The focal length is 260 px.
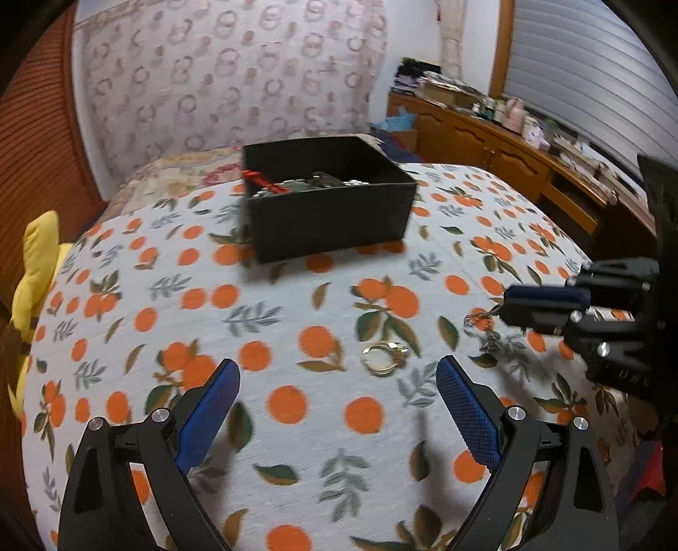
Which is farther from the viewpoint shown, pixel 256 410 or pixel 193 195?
pixel 193 195

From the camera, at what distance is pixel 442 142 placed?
4.787 feet

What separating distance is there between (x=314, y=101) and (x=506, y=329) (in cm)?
208.2

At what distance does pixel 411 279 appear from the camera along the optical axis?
193 millimetres

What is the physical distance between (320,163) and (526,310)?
244 mm

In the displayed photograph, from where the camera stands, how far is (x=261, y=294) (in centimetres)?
17.3

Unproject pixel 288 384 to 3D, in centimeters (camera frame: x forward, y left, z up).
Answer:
(13.4, 2.8, -5.2)

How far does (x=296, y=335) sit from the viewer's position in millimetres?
155

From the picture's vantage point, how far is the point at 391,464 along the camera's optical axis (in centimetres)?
10.7

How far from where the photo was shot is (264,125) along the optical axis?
163.6cm

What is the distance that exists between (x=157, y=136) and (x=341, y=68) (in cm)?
145.1

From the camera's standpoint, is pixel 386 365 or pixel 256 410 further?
pixel 386 365

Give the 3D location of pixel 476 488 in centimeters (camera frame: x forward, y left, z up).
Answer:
(9.5, -7.4, -10.7)

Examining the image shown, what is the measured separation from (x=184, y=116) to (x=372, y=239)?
1.965 metres

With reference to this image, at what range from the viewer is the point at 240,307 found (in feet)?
0.541

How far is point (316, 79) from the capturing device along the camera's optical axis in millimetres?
1479

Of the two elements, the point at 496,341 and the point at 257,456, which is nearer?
the point at 257,456

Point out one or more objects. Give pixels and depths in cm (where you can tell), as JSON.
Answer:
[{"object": "yellow plush toy", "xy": [34, 271]}, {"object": "wooden dresser", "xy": [530, 161], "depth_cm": 94.1}, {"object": "black open box", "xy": [326, 199], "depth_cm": 16.7}]
